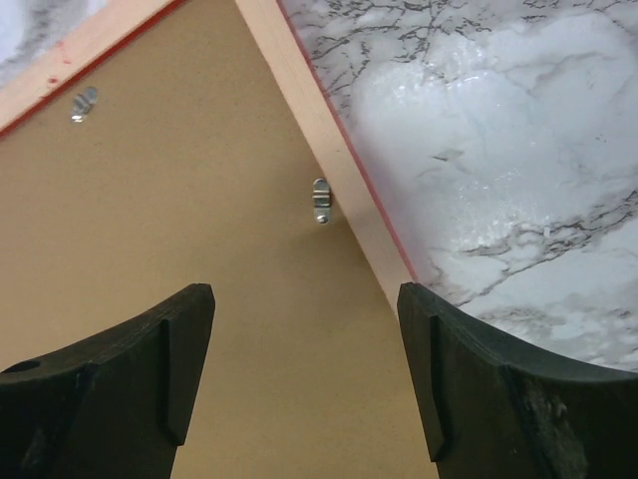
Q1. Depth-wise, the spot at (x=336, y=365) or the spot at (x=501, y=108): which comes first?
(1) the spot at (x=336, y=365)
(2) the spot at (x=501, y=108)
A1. (2) the spot at (x=501, y=108)

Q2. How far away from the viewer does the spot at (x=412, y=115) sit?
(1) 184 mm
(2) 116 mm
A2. (1) 184 mm

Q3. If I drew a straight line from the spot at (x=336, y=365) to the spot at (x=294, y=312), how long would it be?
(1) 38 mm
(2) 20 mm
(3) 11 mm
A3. (1) 38 mm

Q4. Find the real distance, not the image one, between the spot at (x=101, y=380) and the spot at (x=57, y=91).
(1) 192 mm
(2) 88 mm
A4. (1) 192 mm

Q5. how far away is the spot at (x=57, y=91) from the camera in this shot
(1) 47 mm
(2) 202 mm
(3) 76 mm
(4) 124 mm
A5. (2) 202 mm

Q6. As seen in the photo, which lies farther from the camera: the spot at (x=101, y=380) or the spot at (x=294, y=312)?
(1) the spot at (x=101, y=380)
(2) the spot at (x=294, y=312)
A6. (2) the spot at (x=294, y=312)

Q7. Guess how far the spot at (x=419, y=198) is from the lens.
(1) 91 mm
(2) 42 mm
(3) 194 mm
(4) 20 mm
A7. (3) 194 mm

